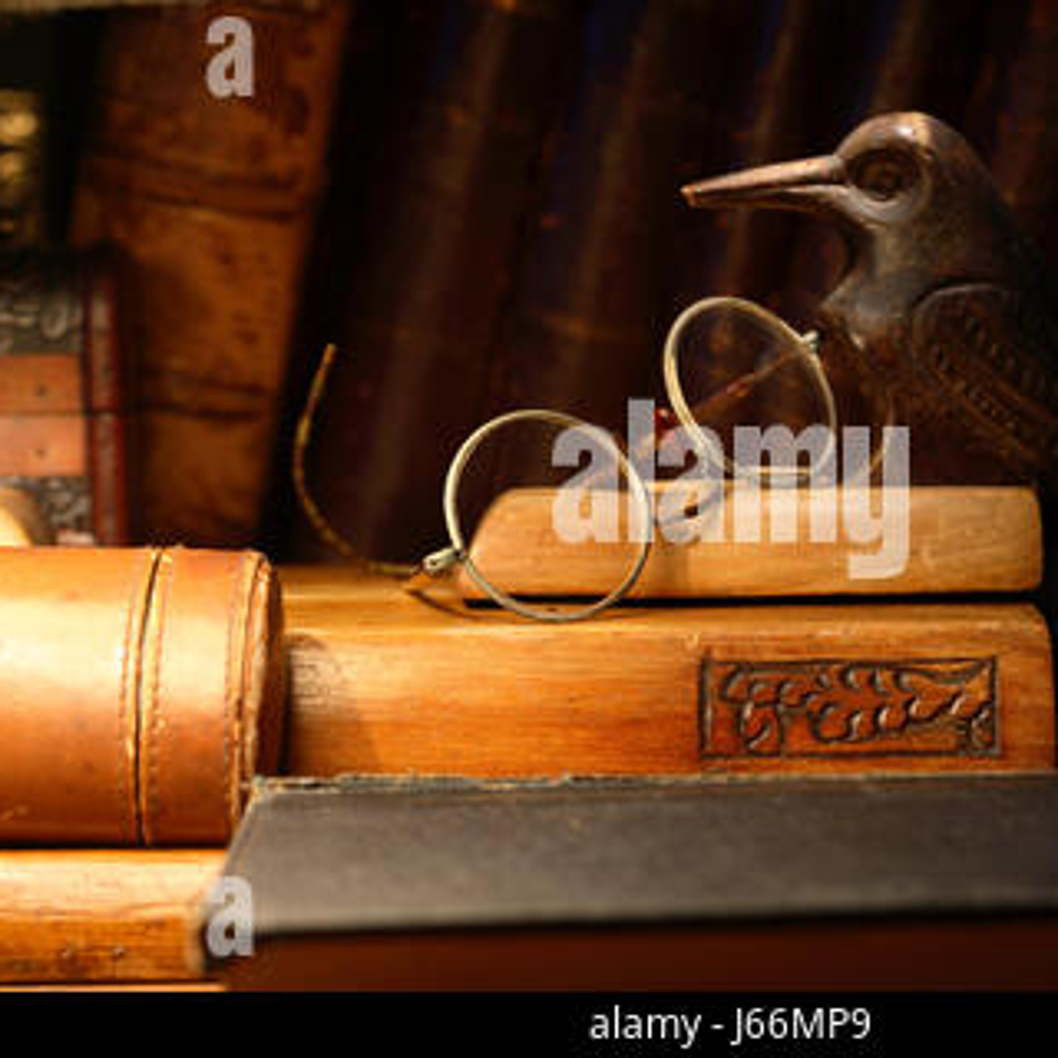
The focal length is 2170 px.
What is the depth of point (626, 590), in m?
0.401
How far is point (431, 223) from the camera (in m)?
0.483
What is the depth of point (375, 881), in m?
0.331
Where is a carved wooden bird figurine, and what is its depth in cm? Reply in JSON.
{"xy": [940, 309], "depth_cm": 42.0}
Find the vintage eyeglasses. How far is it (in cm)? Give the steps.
Pixel: (702, 398)
Edge pixels: (332, 543), (828, 378)
Span in the image = √((828 − 332)² + (543 − 378)²) = 523 px
True span ≈ 11.1 cm
Depth = focal length × true span ÷ span in the image = 2170 × 11.1 ÷ 523 = 46.1 cm
